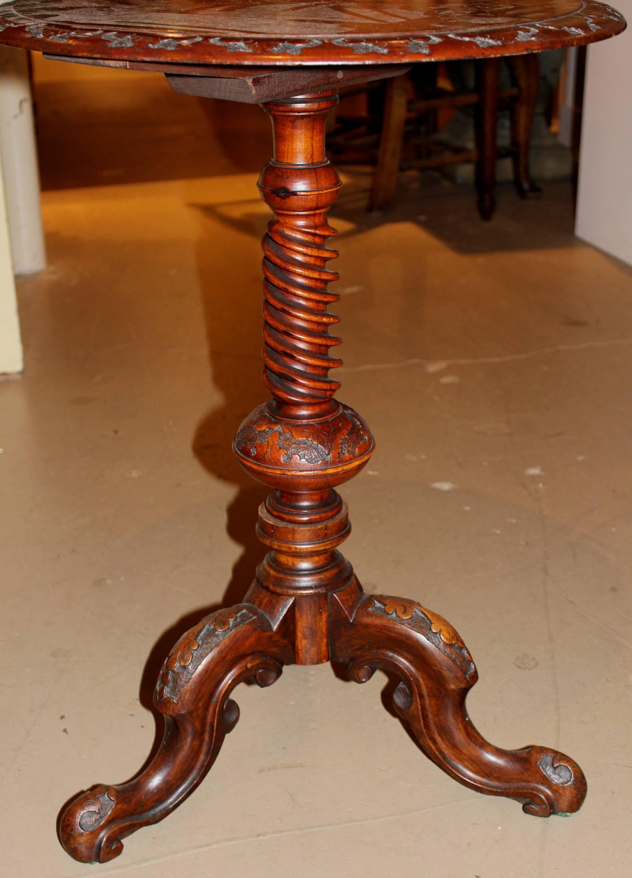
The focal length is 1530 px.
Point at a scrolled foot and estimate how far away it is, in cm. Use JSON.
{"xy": [182, 732], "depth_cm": 131.7}
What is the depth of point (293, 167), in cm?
124.9
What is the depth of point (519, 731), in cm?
143.1
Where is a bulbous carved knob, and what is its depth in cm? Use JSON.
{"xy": [303, 448], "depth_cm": 128.9}
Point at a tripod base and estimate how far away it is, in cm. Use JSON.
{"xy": [262, 661], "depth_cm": 135.8}
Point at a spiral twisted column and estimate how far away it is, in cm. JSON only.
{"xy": [299, 380], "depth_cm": 129.2}
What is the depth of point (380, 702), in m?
1.483
